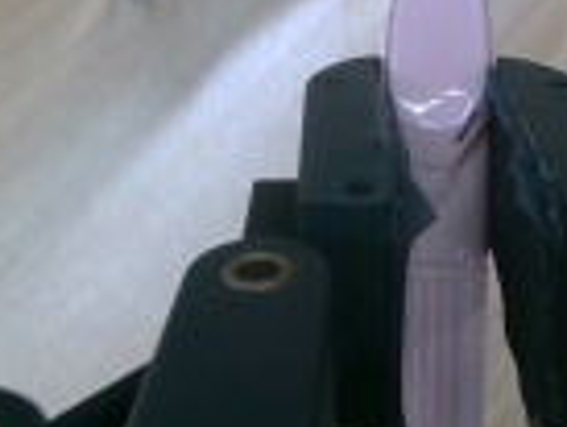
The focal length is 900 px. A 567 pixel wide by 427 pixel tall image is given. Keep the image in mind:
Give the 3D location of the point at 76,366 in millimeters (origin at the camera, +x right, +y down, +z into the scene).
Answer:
(-47, 35, 218)

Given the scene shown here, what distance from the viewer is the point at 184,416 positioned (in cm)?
6.3

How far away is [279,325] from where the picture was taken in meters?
0.071

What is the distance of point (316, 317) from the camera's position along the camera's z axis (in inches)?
2.81

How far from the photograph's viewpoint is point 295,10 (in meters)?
0.230

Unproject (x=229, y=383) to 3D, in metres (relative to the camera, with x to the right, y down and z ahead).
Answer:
(-0.004, 0.012, 0.065)

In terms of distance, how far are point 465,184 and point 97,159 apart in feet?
0.463

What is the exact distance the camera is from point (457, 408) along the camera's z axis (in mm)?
100

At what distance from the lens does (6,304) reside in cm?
22.0

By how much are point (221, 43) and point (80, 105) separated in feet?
0.124

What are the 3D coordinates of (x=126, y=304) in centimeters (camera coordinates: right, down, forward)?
(-3.6, 2.1, 22.0)

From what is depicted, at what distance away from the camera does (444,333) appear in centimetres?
10.0

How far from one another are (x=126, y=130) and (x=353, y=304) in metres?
0.153

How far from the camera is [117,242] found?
22.2 cm

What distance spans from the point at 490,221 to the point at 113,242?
137mm

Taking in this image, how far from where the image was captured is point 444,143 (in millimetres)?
101

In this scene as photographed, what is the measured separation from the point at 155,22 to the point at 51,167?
4.4 centimetres

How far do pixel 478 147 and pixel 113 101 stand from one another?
0.143 meters
